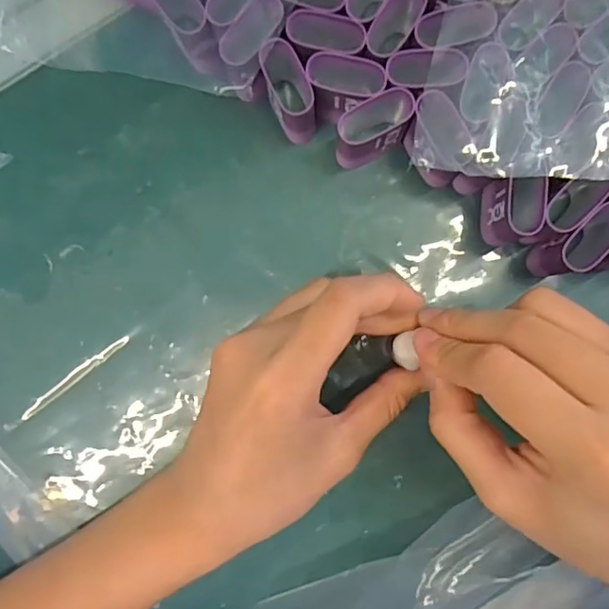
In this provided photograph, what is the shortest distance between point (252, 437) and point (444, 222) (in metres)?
0.15

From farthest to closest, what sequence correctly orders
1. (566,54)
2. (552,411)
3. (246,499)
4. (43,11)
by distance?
(43,11) > (566,54) > (246,499) > (552,411)

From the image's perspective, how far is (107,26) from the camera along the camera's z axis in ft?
0.92

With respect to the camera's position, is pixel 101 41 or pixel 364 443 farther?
pixel 101 41

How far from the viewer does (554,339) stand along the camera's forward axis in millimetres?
185

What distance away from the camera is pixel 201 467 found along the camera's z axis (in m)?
0.22

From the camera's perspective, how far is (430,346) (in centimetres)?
21.3

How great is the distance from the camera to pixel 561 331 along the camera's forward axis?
187 millimetres

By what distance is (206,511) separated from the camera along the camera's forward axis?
0.21 metres

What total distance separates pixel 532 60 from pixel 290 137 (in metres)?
0.11

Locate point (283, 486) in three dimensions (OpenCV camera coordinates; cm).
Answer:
(-0.8, 7.0, 21.0)

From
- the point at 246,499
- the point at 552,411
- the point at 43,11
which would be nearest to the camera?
the point at 552,411

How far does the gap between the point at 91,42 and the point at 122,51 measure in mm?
17

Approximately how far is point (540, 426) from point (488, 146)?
0.12 m

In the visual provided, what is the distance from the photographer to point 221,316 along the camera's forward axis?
27.5 cm

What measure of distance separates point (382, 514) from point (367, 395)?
0.08 metres

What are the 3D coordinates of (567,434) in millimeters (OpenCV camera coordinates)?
(80, 39, 166)

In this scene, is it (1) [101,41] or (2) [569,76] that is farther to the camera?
(1) [101,41]

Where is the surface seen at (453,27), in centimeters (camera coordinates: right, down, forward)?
(6.3, -11.7, 23.1)

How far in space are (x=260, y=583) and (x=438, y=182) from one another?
21.8cm

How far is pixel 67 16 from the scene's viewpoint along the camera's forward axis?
0.912ft

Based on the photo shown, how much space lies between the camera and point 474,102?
9.12 inches
